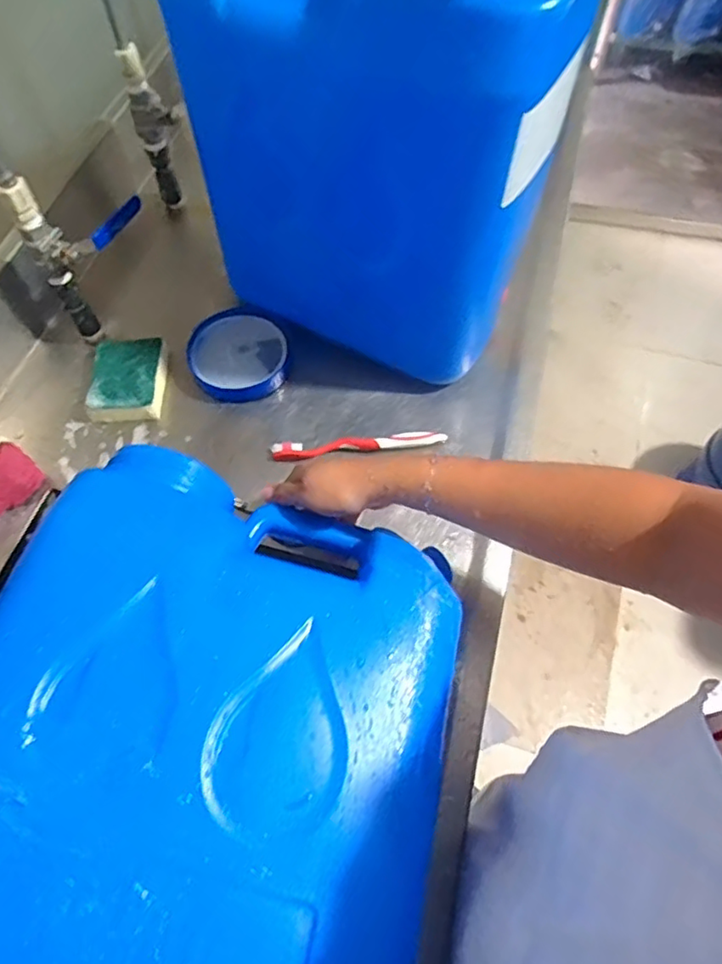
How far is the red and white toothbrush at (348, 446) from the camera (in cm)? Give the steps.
Edges: (269, 454), (447, 439)
Physical span across the line of sight ≈ 19.2 cm
Span in pixels = √((447 - 269)² + (454 - 439)²) = 179 px
Focal length ≈ 600 px
Depth = focal length · physical span / span in pixels = 600 · 19.2 / 179 = 64.4 cm
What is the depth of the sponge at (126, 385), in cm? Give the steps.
Edges: (126, 340), (126, 422)
Physical span across the line of sight ≈ 9.4 cm
Span in pixels = 422 - 340 = 82 px
Depth = focal length · physical span / span in pixels = 600 · 9.4 / 82 = 68.8 cm
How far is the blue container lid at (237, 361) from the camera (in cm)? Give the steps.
Edges: (186, 355), (289, 355)
Physical span across the line of sight ≈ 12.1 cm
Span in pixels = 289 - 186 = 103 px
Depth = focal length · physical span / span in pixels = 600 · 12.1 / 103 = 70.5 cm
